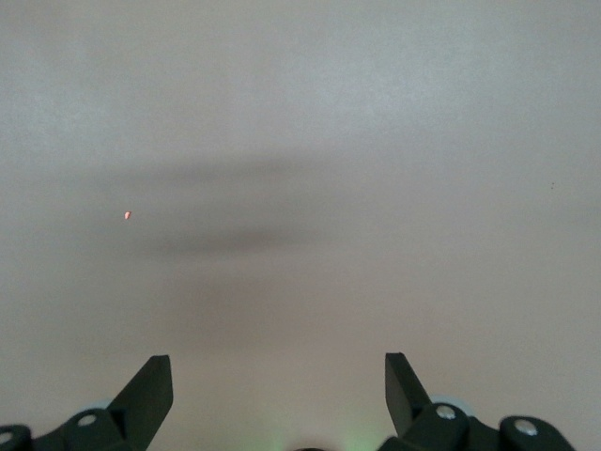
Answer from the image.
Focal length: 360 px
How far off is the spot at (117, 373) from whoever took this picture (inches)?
I'd say 26.1 in.

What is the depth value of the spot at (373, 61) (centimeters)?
It's about 50.1 cm away.

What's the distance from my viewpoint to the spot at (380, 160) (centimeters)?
The camera is 53.8 cm from the spot at (380, 160).

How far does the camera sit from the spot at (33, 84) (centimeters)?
Looks like 52.7 cm.

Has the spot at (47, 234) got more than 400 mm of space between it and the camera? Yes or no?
yes

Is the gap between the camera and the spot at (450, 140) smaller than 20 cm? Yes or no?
no

